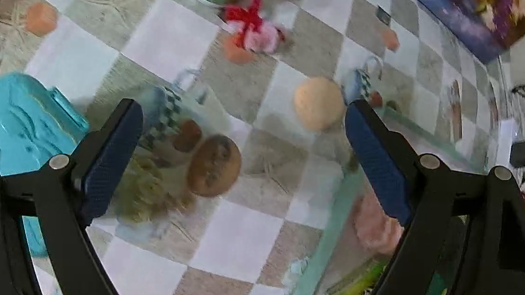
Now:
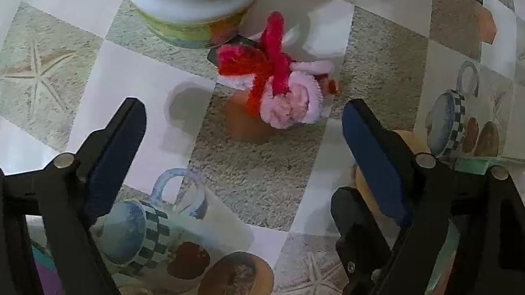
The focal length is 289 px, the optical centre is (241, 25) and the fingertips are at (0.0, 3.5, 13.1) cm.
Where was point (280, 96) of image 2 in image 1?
[257, 32]
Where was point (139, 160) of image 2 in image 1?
[170, 61]
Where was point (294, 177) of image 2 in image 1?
[258, 90]
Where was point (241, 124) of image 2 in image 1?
[232, 50]
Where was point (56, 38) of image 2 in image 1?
out of view
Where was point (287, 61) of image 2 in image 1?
[261, 20]
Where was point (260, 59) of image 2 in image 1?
[247, 16]
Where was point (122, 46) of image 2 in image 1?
out of view
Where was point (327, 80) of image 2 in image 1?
[281, 33]
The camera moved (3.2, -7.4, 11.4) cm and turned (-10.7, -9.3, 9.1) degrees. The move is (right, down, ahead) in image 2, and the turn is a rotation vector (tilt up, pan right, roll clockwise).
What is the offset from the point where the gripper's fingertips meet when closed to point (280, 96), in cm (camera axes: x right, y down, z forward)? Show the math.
In image 1: (257, 32)
Lens distortion: small
Corrected for the turn = (257, 32) rotated by (10.7, 9.3, -9.1) degrees = (302, -29)
Parallax in y = -29 - 96 = -125 px
Pixels from centre = -29 - 25 = -54 px
Depth = (focal length * move down - pixels from centre * move ahead) / parallax = (289 * (-7.4) - (-54) * 11.4) / (-125) = (-2138.6 - (-615.6)) / (-125) = -1523 / (-125) = 12.2 cm
Right of the camera = (x - centre x) * depth / focal length = (280 - 241) * 12.2 / 289 = 1.6 cm
Down from the camera = (y - centre y) * depth / focal length = (96 - 25) * 12.2 / 289 = 3.0 cm
From the fingertips = (right, down, depth) - fingertips = (1.6, 3.0, 12.2) - (0.0, 3.5, 13.1) = (1.6, -0.5, -0.9) cm
Would the fingertips close on that exact spot? yes
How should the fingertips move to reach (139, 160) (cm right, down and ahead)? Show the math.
In image 1: (170, 61)
Lens distortion: too large to triangulate
Depth: about 12.3 cm
Right of the camera: about -5.0 cm
Down from the camera: about 6.6 cm
From the fingertips = (right, down, depth) - fingertips = (-5.0, 6.6, 12.3) - (0.0, 3.5, 13.1) = (-5.0, 3.1, -0.8) cm
Would the fingertips close on that exact spot? no
